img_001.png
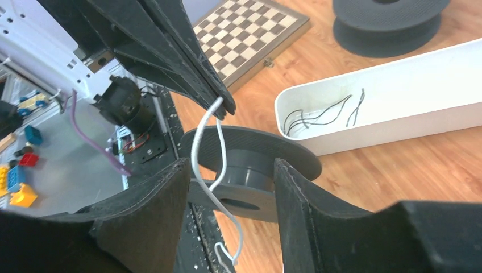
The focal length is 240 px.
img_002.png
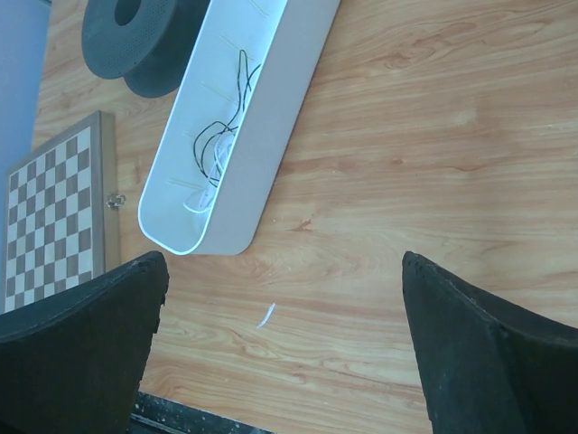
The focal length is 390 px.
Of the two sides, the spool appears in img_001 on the right.
